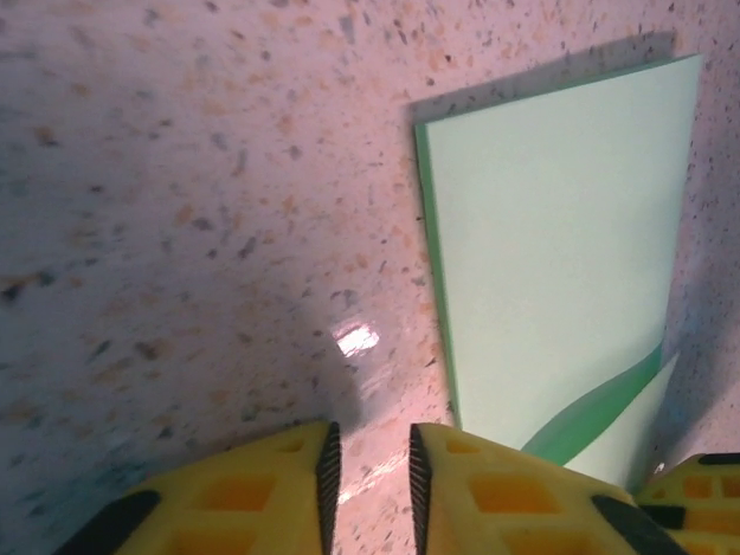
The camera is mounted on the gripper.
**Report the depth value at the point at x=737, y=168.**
Close to 177 millimetres.

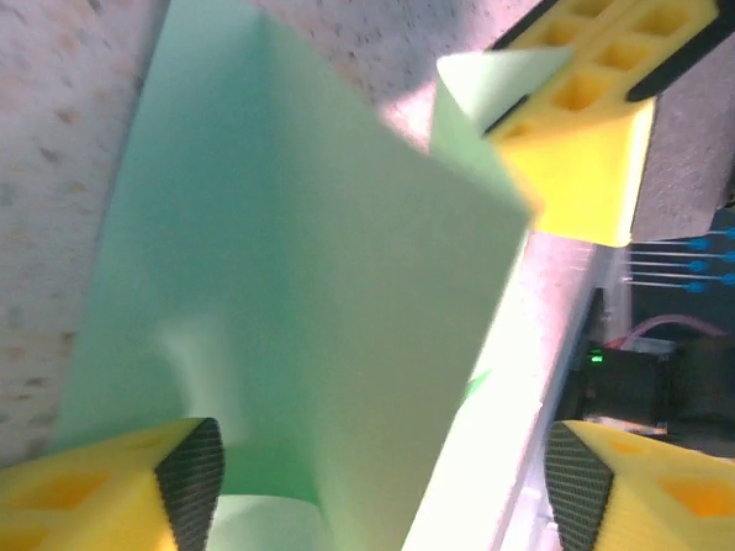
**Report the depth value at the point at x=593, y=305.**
Close to 461 millimetres.

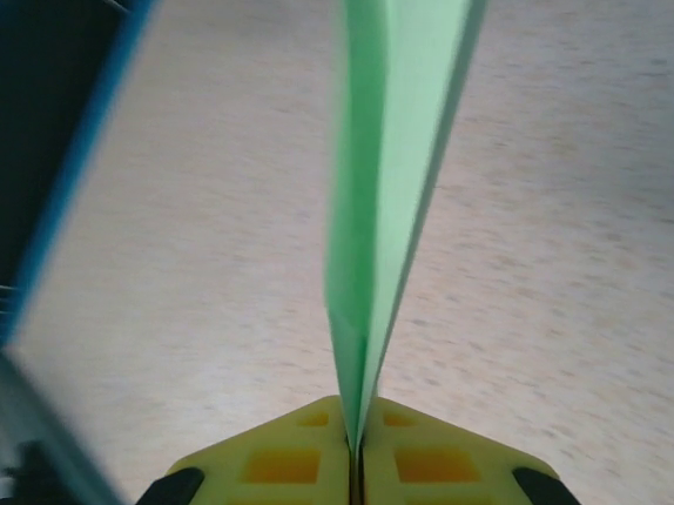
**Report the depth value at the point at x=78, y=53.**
Close to 649 millimetres.

